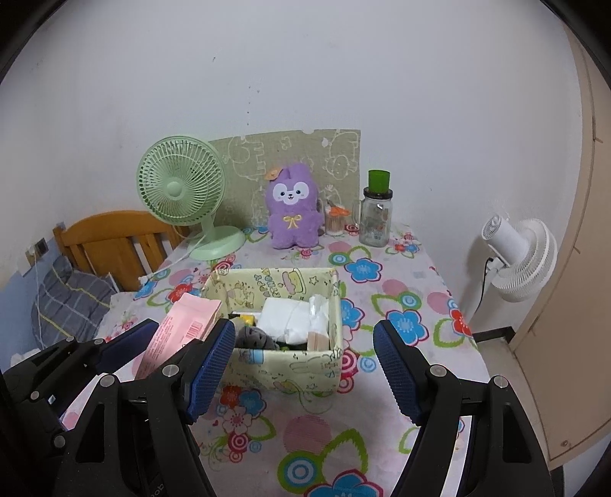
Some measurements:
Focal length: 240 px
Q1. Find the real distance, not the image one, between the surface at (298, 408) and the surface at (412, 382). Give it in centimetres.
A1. roughly 24.4 cm

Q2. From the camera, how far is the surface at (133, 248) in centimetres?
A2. roughly 77.1 cm

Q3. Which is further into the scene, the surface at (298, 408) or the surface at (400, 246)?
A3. the surface at (400, 246)

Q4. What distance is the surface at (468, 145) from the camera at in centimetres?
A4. roughly 51.5 cm

